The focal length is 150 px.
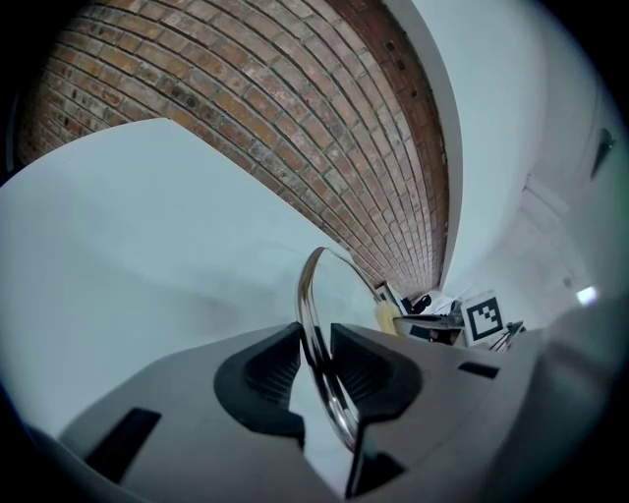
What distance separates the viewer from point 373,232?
836 millimetres

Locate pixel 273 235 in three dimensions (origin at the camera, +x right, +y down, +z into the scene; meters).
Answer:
(-0.079, -0.034, 0.281)

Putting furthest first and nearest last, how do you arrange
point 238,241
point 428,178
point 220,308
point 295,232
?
point 428,178 > point 295,232 > point 238,241 > point 220,308

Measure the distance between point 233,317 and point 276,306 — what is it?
63 mm

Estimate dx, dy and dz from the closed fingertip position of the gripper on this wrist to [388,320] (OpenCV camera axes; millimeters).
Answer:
(137, 80, 149)

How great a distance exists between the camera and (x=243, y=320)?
13.3 cm

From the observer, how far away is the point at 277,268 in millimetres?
231

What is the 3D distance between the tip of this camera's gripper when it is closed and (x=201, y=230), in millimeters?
170

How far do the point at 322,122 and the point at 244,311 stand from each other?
555 millimetres

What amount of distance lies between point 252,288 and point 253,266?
0.034 meters

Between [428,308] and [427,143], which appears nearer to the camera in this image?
[427,143]

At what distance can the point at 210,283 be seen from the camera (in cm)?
12.9

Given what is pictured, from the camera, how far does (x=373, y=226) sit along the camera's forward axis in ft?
2.622

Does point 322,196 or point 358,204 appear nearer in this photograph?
point 322,196

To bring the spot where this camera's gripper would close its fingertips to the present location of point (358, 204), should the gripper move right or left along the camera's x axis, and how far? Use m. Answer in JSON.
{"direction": "right", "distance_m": 0.197}

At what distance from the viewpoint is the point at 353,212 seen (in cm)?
69.3

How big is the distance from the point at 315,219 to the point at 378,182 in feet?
1.095

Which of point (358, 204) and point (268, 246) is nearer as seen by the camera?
point (268, 246)

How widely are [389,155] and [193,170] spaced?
668 millimetres

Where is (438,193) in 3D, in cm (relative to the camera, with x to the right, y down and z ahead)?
(76.7, -36.9, 72.5)

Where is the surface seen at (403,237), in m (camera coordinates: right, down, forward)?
(0.626, -0.109, 0.955)

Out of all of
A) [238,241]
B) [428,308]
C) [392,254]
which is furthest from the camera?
[428,308]

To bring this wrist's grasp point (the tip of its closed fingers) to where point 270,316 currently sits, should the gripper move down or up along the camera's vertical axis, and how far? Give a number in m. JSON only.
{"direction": "down", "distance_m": 0.022}

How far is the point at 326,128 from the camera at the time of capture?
406mm

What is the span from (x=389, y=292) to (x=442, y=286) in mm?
1763

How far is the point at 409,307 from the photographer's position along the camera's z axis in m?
1.603

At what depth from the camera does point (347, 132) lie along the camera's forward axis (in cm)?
42.7
